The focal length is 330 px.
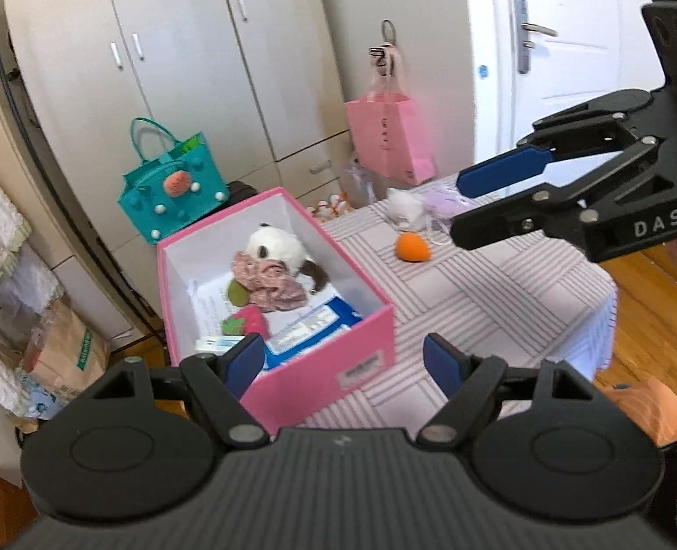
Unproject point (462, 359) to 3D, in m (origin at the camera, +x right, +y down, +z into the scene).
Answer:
(0.045, 0.031, 0.112)

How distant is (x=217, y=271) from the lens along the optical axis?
0.50 meters

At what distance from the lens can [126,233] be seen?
3.201ft

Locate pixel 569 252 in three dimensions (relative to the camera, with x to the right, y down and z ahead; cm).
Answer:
(36.4, -3.1, 42.5)

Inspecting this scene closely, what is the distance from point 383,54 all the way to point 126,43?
79.2 centimetres

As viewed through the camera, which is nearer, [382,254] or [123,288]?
[382,254]

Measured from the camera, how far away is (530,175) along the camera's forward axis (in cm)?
15.6

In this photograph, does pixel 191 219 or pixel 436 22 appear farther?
pixel 191 219

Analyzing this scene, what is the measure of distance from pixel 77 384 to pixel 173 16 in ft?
4.18

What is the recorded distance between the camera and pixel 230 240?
482 mm

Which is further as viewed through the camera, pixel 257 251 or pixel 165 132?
pixel 165 132

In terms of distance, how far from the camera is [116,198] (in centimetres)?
89.5

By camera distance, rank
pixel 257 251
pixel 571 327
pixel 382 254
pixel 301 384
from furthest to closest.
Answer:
pixel 382 254 > pixel 257 251 > pixel 571 327 > pixel 301 384

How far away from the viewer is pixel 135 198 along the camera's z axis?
0.77 m

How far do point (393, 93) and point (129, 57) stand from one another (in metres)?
0.84

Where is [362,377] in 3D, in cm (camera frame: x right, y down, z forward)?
(2.5, 10.6, 33.0)

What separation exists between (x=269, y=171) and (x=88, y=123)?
0.70 m

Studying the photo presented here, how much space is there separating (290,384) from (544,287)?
1.168 ft

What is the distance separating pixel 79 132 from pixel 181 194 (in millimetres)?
430

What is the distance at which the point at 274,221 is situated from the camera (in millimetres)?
497

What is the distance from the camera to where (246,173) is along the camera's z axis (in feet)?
3.73

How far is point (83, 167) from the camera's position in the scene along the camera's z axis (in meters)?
0.77

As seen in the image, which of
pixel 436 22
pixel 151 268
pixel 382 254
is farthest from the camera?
pixel 151 268
